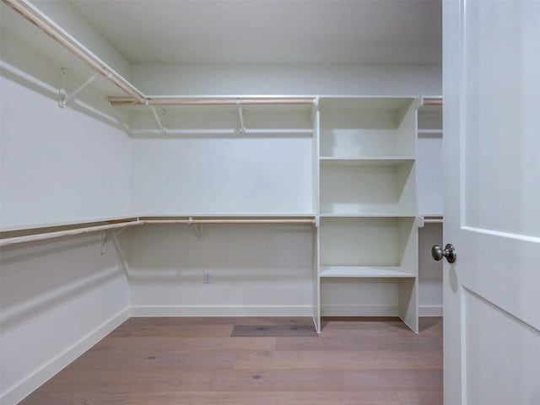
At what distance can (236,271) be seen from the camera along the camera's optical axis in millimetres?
2467

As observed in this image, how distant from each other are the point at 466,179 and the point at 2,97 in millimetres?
2135

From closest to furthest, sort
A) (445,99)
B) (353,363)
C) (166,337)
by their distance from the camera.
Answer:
1. (445,99)
2. (353,363)
3. (166,337)

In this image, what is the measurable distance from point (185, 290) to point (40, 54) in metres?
2.03

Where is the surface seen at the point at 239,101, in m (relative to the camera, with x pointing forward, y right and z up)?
(2.14, -0.25, 0.83)

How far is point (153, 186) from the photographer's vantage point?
246 centimetres

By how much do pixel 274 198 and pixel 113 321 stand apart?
1.74 meters

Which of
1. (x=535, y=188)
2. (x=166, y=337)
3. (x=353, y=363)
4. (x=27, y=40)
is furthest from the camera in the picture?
(x=166, y=337)

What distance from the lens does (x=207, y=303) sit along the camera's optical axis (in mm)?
2469

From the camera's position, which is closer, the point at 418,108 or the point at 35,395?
the point at 35,395

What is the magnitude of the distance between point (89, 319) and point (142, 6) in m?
2.27

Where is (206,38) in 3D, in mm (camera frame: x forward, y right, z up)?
(2098, -516, 1330)

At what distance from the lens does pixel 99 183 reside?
2.02 metres

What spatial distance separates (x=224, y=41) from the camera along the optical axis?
7.01 ft

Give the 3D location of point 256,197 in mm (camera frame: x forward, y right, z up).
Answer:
(2449, -132, 52)

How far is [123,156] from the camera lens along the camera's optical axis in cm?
234

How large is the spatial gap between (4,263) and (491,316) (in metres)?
2.10

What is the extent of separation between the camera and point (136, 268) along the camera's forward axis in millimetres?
2459

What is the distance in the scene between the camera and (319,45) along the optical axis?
2.17m

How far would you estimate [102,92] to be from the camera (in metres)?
2.03

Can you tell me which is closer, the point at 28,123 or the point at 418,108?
the point at 28,123

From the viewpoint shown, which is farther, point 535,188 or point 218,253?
point 218,253

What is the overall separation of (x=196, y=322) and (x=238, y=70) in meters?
2.36
